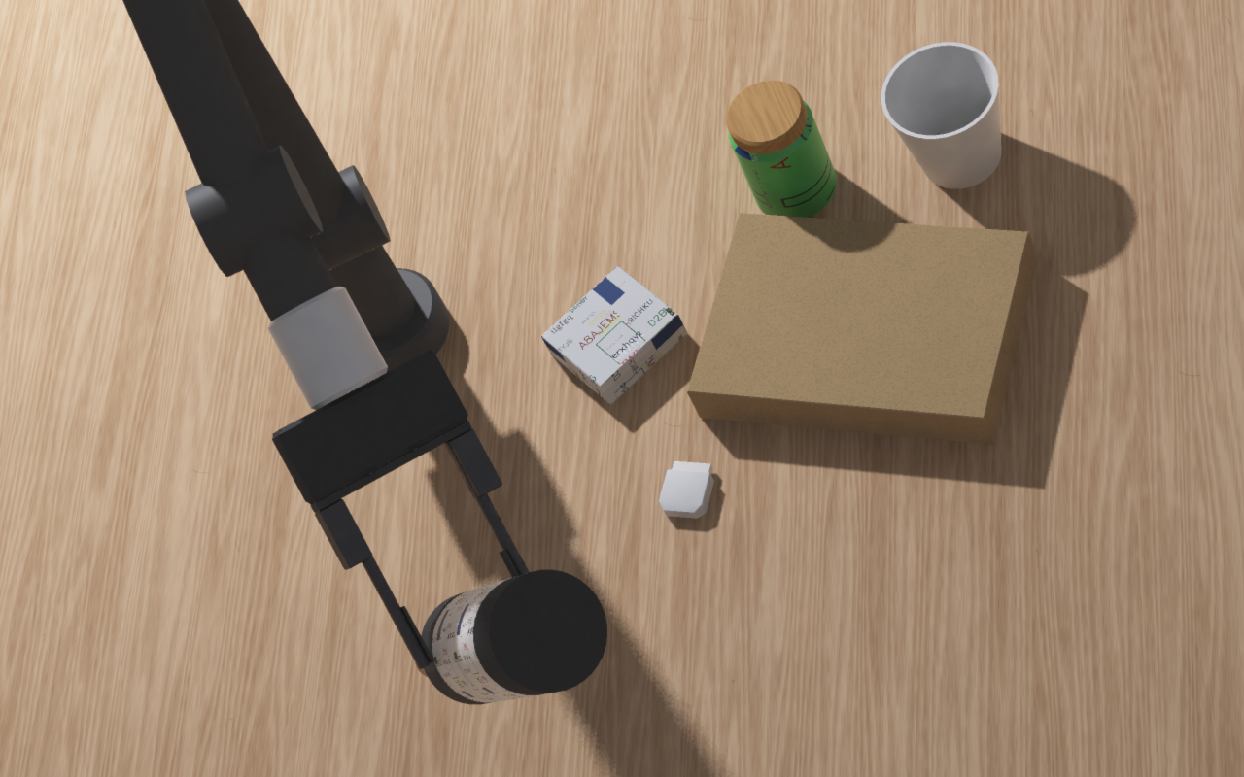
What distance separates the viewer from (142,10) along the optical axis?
80.59 inches

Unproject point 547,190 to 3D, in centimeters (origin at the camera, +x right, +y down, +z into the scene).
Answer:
(-5.9, -15.8, 251.6)

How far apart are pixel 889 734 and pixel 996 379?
27.5cm

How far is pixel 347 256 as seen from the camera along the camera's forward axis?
2344mm

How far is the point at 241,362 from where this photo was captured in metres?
2.51

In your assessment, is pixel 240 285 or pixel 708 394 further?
pixel 240 285

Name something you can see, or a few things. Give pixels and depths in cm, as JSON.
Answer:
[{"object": "cup", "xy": [947, 112], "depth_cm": 242.2}, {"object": "bottle", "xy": [515, 638], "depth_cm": 193.8}]

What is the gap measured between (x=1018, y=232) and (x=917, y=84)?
0.15m

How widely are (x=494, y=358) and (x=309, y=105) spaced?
329 mm

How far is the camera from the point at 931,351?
90.09 inches

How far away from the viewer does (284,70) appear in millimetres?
2664

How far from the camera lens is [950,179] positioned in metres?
2.39

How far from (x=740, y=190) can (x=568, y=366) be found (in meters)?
0.20

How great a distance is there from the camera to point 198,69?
204.8 centimetres

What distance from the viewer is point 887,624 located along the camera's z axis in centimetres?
222.6

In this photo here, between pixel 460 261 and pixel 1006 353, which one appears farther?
pixel 460 261

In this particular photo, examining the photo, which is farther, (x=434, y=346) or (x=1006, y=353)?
(x=434, y=346)

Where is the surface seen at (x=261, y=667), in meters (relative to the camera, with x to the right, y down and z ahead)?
(-0.269, 0.209, 2.356)
